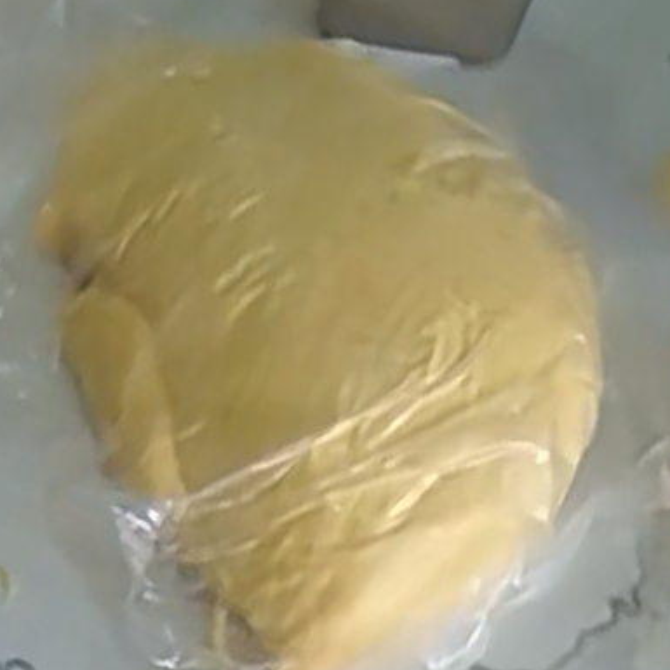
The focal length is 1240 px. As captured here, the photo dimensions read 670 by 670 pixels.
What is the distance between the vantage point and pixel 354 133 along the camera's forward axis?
0.45m

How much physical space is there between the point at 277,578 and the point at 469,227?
0.14 metres

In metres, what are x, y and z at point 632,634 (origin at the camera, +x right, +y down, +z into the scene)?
(0.099, 0.100, 0.422)

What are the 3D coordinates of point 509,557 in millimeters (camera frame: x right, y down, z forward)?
(53, 67, 380)

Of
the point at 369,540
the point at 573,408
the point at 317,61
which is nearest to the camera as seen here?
the point at 369,540

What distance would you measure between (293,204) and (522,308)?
8.5cm

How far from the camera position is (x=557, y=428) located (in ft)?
1.34

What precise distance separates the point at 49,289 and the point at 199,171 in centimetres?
7.5

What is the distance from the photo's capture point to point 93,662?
387 mm

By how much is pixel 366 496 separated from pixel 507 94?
0.25 metres

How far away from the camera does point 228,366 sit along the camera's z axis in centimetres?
40.1

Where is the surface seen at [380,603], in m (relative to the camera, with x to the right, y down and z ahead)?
(0.013, 0.079, 0.370)

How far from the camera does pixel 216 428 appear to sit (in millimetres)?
397

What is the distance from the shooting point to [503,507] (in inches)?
15.19

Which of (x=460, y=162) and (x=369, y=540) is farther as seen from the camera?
(x=460, y=162)

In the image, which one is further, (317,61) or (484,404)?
(317,61)

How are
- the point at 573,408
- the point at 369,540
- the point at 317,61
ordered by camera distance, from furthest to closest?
1. the point at 317,61
2. the point at 573,408
3. the point at 369,540

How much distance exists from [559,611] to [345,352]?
114 millimetres

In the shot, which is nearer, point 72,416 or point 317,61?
point 72,416

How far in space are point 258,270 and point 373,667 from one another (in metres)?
0.13

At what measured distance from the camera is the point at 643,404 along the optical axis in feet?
1.50

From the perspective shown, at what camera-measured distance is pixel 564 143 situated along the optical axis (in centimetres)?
54.5

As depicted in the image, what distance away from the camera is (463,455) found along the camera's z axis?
1.275 ft
